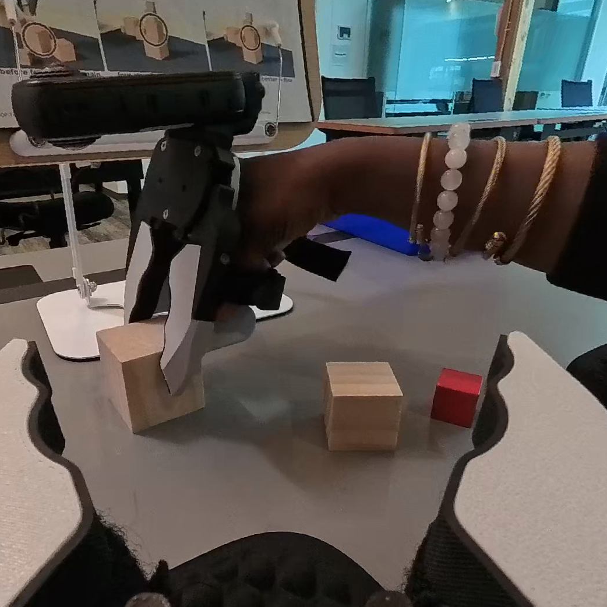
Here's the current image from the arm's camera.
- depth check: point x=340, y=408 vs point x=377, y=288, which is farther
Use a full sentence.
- Measured from the camera, the farther of point x=340, y=408 and point x=377, y=288 is point x=377, y=288.
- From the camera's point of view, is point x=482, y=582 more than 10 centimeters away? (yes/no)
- No
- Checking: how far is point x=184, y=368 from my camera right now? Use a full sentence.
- In this image, the depth of point x=184, y=368 is roughly 26.6 centimeters.
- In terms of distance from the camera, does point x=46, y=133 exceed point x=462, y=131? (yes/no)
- No
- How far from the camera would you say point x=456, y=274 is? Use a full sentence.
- Looking through the camera, point x=456, y=274 is about 58.2 centimeters away.
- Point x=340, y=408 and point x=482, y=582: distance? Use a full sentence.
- The direct distance between point x=340, y=408 and point x=482, y=582 works out to 19.6 centimeters.
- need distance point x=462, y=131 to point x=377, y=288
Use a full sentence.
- Point x=462, y=131 and point x=377, y=288 sit about 27.5 centimeters from each other.
